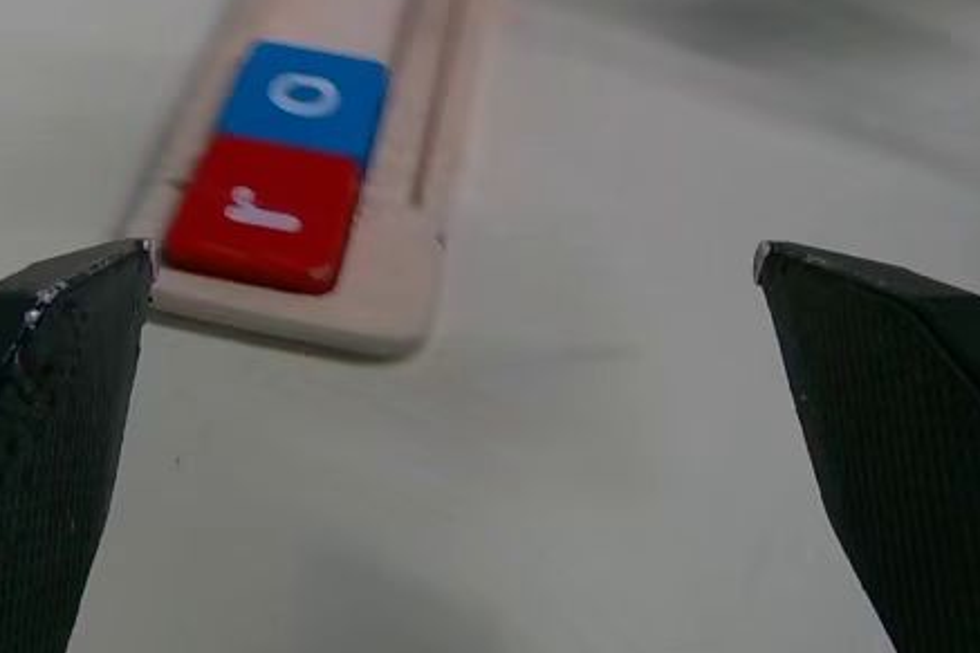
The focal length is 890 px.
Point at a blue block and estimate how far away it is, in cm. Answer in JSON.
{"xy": [303, 97], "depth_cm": 18.9}
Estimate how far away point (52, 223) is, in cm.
16.7
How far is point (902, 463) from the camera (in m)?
0.075
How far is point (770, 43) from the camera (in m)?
0.224
